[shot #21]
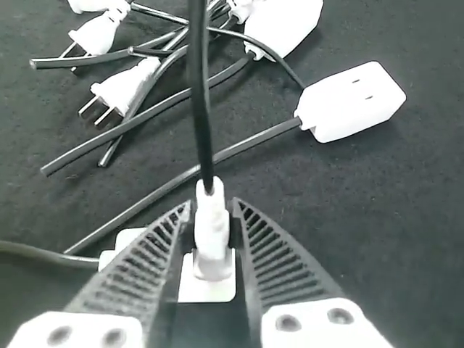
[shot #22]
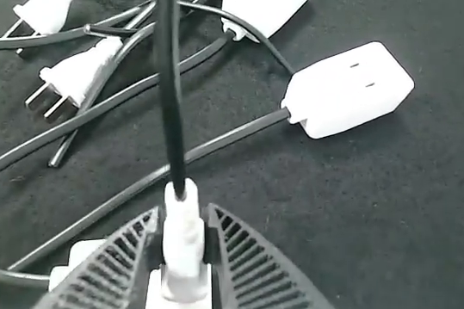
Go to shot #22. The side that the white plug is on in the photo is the left.
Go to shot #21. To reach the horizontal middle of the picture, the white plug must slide right.
